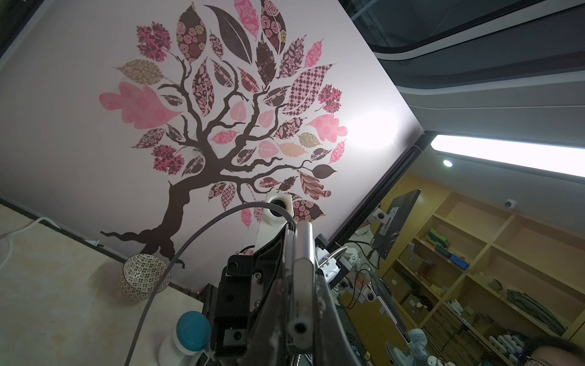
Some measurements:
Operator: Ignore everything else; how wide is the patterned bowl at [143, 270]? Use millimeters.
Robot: Something like 84 mm.
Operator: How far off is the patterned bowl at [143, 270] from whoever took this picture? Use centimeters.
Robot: About 52.2 cm.
